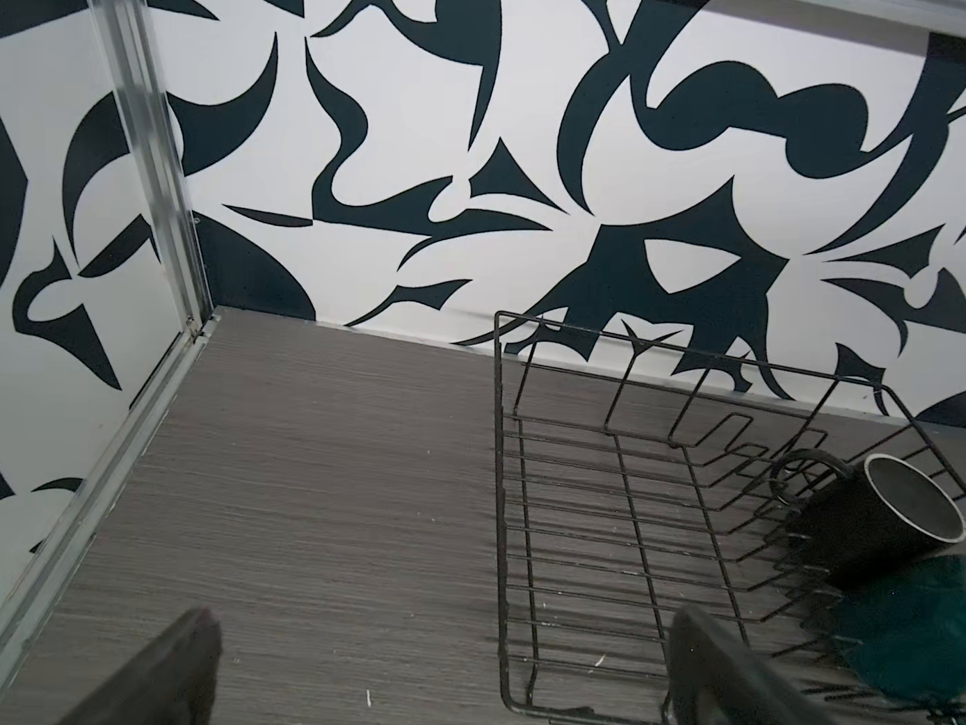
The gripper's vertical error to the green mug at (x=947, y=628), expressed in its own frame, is 8.3 inches down.
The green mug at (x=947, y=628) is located 17.6 inches from the end effector's fingertips.
